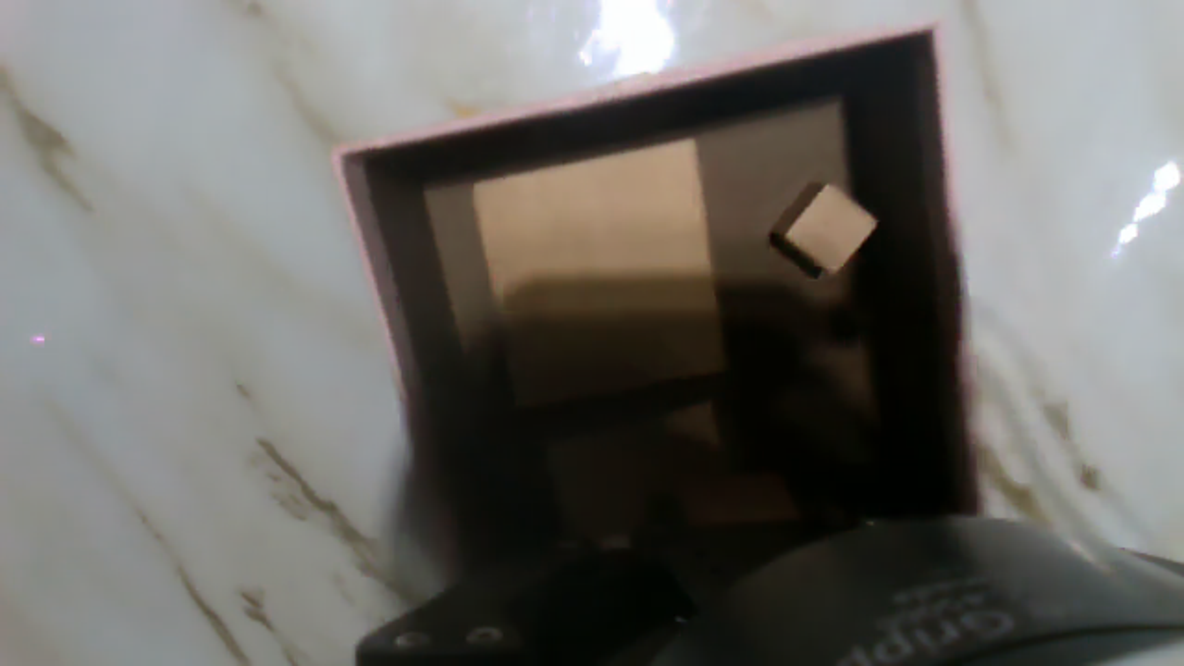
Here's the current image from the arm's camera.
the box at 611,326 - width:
0.15 metres
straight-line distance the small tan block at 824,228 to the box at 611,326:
0.08 metres
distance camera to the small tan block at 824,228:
0.25 metres
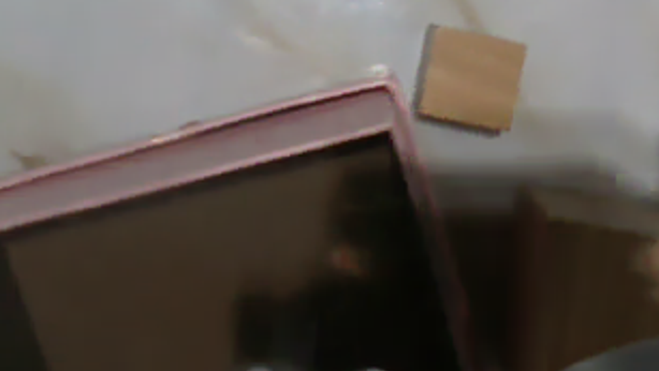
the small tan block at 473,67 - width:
0.03 metres
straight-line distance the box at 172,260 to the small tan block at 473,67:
0.12 metres
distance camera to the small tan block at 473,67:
0.31 metres
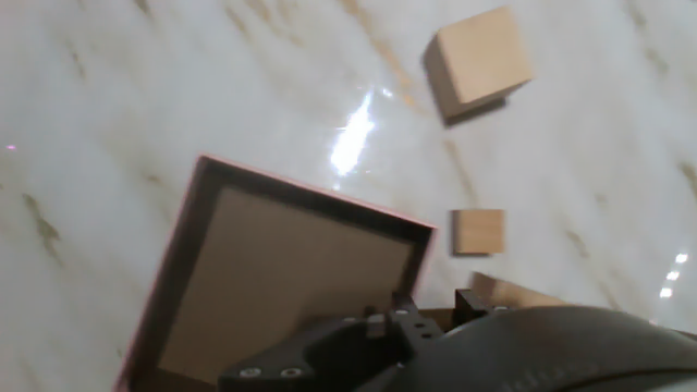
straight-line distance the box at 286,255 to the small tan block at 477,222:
0.13 metres
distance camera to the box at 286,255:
0.35 metres
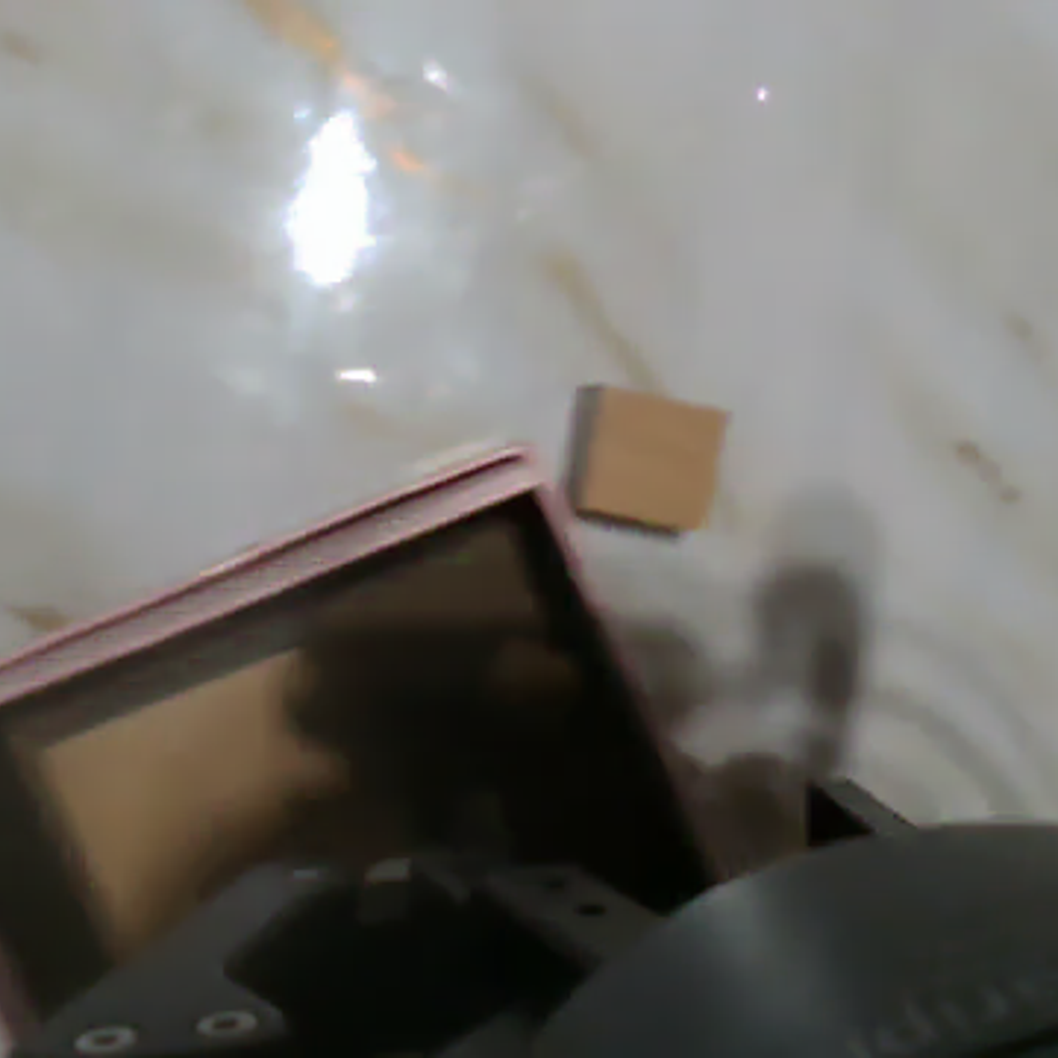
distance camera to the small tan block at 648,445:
0.30 metres
